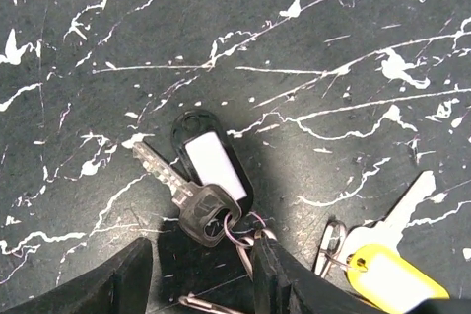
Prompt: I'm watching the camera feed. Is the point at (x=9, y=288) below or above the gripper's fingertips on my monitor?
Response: below

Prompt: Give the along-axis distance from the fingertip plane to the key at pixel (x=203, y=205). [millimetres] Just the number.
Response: 17

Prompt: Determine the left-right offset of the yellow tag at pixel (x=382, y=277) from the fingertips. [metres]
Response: 0.074 right

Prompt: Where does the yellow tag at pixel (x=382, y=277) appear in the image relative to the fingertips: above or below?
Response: below

